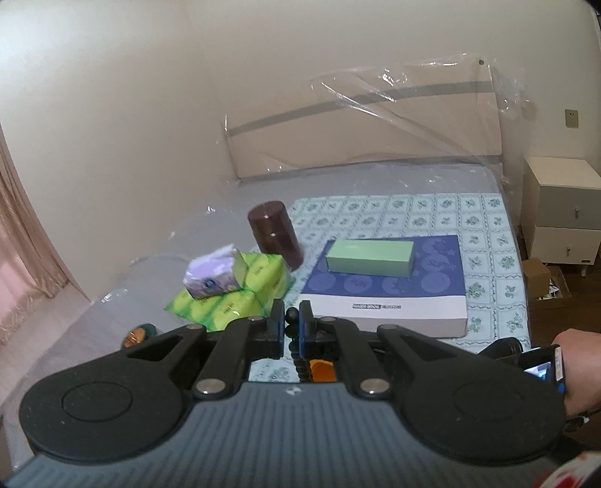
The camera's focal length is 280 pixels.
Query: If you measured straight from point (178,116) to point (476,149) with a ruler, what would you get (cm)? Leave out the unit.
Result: 152.1
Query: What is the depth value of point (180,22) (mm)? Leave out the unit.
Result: 1240
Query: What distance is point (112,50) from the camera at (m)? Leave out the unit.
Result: 0.960
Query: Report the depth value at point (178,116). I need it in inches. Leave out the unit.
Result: 53.9
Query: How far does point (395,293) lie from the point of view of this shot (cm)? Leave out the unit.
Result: 51.1
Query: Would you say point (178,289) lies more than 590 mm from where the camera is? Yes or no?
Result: yes
